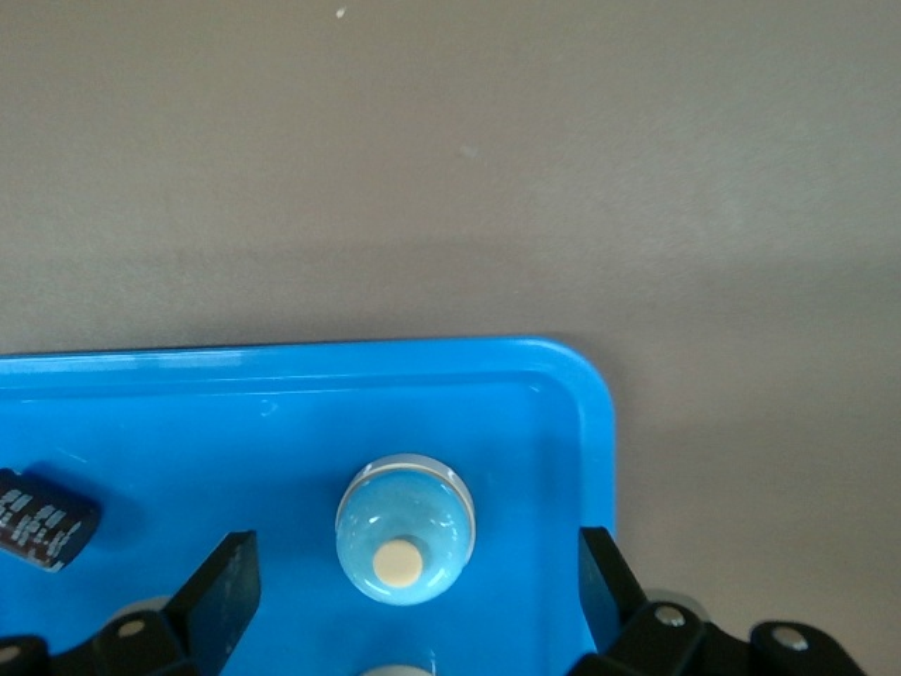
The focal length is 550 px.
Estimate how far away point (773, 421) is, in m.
0.255
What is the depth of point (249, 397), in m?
0.253
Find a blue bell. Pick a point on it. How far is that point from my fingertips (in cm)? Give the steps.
Where the fingertips would meet: at (417, 538), depth ≈ 16.4 cm
Blue bell: at (403, 530), depth ≈ 22.3 cm
Ahead = object depth − fingertip depth = 22.3 − 16.4 = 5.9 cm
Right of the fingertips ≈ -1.0 cm
Down from the fingertips ≈ 1.8 cm
Total distance = √(ahead² + right² + down²) = √(5.9² + (-1.0)² + 1.8²) = 6.2 cm
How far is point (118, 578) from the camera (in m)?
0.264
